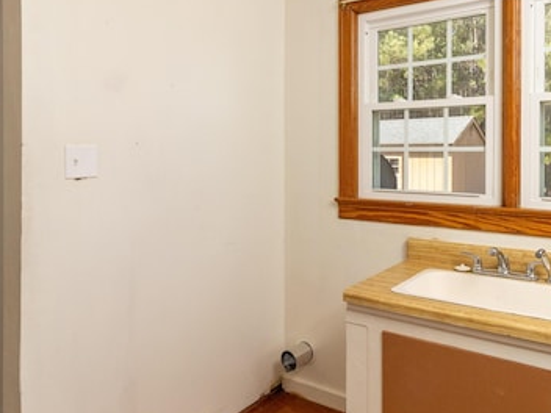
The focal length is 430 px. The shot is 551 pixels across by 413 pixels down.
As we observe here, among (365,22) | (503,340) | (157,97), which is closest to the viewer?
(503,340)

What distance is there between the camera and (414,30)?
207 cm

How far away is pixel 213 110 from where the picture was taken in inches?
82.9

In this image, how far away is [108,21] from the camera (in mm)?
1644

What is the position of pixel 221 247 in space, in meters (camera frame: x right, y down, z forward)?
(-0.26, 0.20, 2.23)

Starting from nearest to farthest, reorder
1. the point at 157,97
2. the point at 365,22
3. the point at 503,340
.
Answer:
the point at 503,340
the point at 157,97
the point at 365,22

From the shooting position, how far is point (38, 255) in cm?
154

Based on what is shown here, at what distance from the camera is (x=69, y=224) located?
63.8 inches

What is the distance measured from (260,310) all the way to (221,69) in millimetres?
1314

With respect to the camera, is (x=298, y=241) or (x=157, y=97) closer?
(x=157, y=97)

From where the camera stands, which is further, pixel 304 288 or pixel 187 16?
pixel 304 288

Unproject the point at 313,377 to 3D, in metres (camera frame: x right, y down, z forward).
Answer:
(0.23, 0.94, 2.53)

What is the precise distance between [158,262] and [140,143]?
1.68 feet

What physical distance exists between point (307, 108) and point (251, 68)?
39 cm

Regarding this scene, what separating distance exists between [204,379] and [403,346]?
1100 millimetres

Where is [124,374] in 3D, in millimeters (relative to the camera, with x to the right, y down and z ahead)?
(-582, 651, 1859)

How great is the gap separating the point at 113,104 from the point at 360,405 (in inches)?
56.8

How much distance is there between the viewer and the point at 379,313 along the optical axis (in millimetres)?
1553

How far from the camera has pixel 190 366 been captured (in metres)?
2.13

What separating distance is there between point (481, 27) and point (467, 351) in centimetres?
142

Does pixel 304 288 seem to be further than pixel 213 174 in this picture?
Yes

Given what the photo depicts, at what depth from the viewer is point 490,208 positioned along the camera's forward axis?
6.08 ft

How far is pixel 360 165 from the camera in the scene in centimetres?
227
